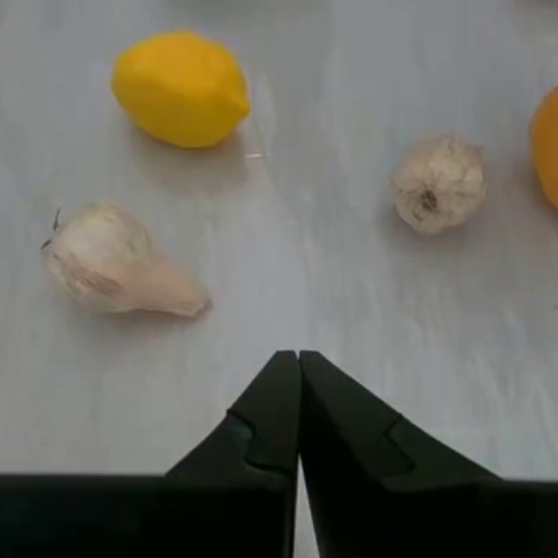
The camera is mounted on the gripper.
Input: If the gripper moved left, as seen from its wrist camera, would that carry it toward the garlic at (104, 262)?
Output: yes
Input: Would a gripper entering from the left border of the photo reach the garlic sooner than one entering from the right border?
Output: yes
